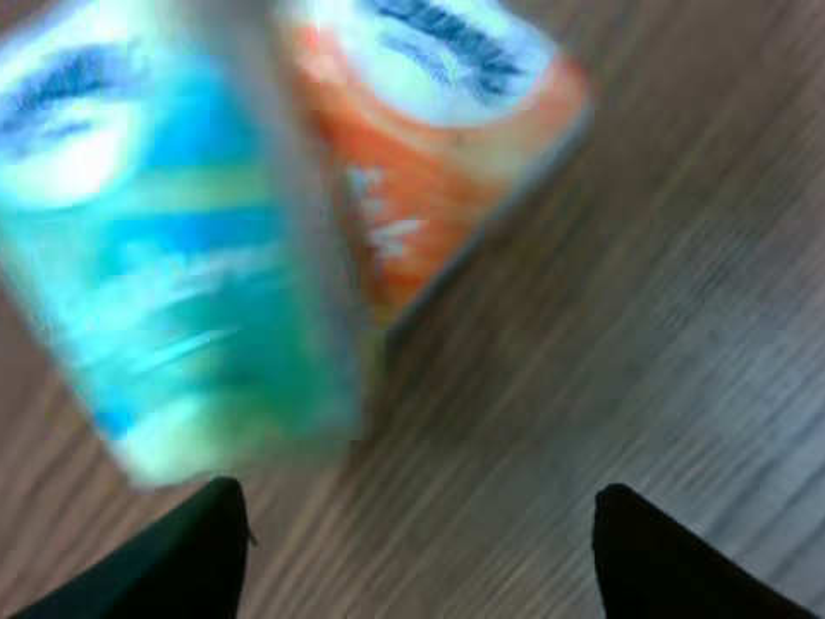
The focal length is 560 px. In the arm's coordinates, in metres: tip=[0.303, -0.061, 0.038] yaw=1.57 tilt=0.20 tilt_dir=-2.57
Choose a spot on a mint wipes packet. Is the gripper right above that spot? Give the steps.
Mint wipes packet: at (114, 147)
Spot straight below the gripper: (444, 405)
Gap right in the picture ≈ -0.043 m
Gap up in the picture ≈ 0.059 m
Picture right, in the arm's axes = (cos(yaw), sin(yaw)) = (cos(1.57), sin(1.57)) = (0.001, 1.000)
Picture up, in the arm's axes = (-sin(yaw), cos(yaw)) = (-1.000, 0.001)
Move = gap right × picture right + gap up × picture up = -0.043 × (0.001, 1.000) + 0.059 × (-1.000, 0.001) = (-0.059, -0.043) m
Target = tip + move = (0.303, -0.061) + (-0.059, -0.043) = (0.244, -0.104) m
Distance to move = √((-0.059)² + (-0.043)²) = 0.073 m
Lined up (within 0.02 m)? 0.073 ≥ 0.02, so no
